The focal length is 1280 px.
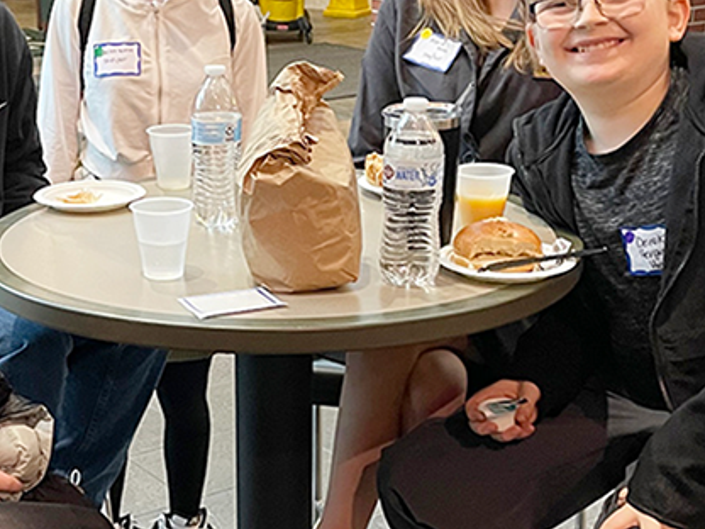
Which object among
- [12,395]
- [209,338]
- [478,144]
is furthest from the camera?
[478,144]

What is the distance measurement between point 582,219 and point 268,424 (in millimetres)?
558

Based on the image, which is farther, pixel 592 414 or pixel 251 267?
pixel 592 414

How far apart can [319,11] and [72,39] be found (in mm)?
8313

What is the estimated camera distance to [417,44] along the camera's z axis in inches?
102

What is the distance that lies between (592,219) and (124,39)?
1.23 meters

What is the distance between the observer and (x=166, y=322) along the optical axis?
148cm

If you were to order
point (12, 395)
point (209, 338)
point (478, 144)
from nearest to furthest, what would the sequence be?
point (209, 338) < point (12, 395) < point (478, 144)

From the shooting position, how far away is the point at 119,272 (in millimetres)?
1693

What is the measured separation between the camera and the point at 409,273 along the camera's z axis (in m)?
1.66

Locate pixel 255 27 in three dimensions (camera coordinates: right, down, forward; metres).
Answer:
(-0.22, -0.53, 2.87)

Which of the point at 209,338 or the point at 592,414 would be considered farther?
the point at 592,414

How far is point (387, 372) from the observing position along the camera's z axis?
6.78ft

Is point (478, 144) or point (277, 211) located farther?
point (478, 144)

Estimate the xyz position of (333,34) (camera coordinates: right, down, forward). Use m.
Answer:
(-0.15, -1.71, 9.56)

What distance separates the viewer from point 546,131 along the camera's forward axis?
2.04 m

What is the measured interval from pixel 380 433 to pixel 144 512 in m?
0.95

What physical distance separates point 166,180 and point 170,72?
62 cm

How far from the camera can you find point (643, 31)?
1802 mm

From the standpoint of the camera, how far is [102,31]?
108 inches

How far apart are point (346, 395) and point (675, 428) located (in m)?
0.59

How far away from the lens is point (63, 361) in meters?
2.18

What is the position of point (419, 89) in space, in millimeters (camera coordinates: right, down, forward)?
(132, -352, 2591)
